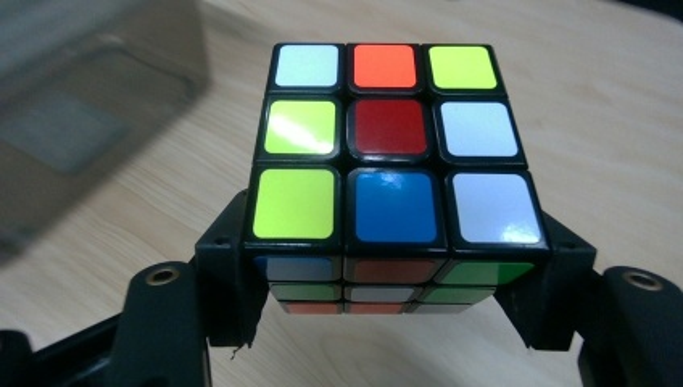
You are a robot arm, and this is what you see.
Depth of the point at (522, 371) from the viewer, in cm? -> Approximately 17.4cm.
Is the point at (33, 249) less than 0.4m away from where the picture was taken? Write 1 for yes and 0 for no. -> 1
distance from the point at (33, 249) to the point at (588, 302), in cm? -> Approximately 25.5cm.
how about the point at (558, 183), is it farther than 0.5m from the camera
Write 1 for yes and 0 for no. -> 0
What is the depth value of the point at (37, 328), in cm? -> Approximately 17.2cm.
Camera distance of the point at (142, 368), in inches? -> Approximately 1.8in.
